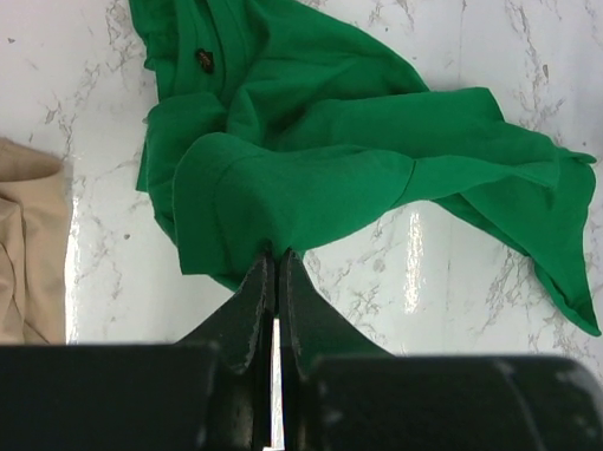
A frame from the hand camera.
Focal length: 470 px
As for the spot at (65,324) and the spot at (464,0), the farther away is the spot at (464,0).
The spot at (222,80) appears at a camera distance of 36.3 cm.
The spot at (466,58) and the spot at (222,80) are 25.6 cm apart.
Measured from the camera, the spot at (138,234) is 36.6 cm away.
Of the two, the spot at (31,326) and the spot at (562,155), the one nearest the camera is the spot at (31,326).
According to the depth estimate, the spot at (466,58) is 46.4 cm from the camera.
